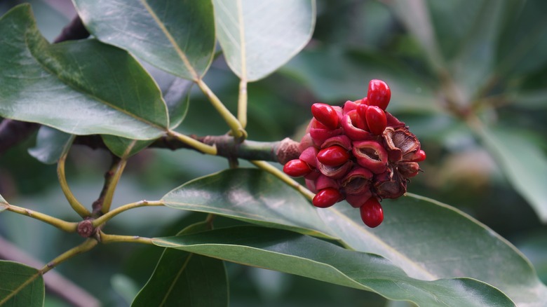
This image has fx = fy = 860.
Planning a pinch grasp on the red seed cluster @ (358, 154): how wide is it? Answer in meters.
Probably around 0.043 m.
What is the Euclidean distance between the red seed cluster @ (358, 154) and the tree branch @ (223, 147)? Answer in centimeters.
It's about 7.2 cm.
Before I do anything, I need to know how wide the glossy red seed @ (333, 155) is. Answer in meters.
Best guess: 0.007 m.
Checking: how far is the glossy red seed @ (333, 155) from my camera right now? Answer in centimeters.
Close to 29.0 cm.
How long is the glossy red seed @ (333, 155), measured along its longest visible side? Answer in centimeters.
Somewhere around 1.1 cm.
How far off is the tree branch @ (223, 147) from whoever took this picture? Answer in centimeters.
That's 34.3 cm.
